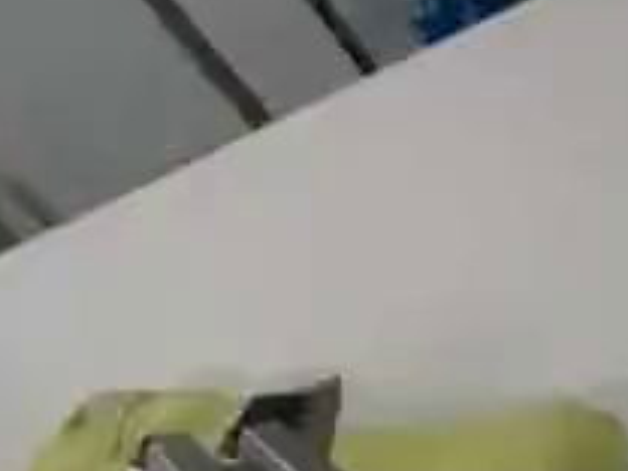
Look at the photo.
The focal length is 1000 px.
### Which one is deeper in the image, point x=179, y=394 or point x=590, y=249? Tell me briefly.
Of point x=590, y=249 and point x=179, y=394, the one farther from the camera is point x=179, y=394.

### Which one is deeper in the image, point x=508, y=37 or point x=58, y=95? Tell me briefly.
Of point x=58, y=95 and point x=508, y=37, the one farther from the camera is point x=58, y=95.

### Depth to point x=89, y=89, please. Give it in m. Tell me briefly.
Point x=89, y=89 sits 2.3 m from the camera.

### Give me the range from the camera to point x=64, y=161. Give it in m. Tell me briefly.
Relative to the camera, point x=64, y=161 sits at a depth of 2.5 m.

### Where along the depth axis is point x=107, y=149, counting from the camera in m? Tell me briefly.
The depth of point x=107, y=149 is 2.4 m.

